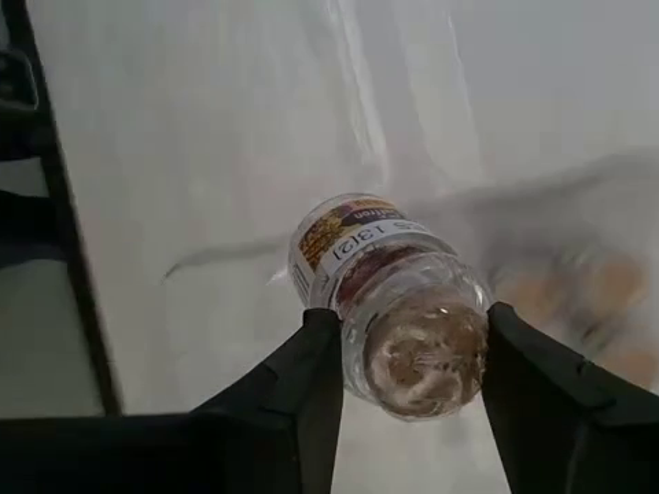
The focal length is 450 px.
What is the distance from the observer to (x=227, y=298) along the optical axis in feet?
1.106

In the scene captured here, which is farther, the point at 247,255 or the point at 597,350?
the point at 247,255

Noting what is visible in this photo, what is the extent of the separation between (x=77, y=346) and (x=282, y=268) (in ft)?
0.636

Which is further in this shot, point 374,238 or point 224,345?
point 224,345

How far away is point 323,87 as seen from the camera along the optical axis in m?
0.303

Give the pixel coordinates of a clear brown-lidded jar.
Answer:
(391, 302)

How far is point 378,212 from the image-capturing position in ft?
0.403

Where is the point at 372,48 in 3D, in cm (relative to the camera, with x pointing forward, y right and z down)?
(29.1, 2.9, -13.0)

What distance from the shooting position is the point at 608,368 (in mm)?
264

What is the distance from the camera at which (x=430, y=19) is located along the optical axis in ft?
0.914

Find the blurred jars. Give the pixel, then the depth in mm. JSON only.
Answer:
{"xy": [584, 297], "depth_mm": 264}

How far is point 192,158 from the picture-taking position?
33.7 centimetres

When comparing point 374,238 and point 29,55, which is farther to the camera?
point 29,55

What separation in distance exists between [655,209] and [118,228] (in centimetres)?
37.5

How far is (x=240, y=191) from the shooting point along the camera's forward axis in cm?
32.7

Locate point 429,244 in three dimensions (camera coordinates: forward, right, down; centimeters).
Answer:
(10.7, 2.4, 0.0)

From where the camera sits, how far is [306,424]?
0.065 metres

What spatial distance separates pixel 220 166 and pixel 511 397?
0.947 feet

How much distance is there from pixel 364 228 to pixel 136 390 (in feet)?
1.060
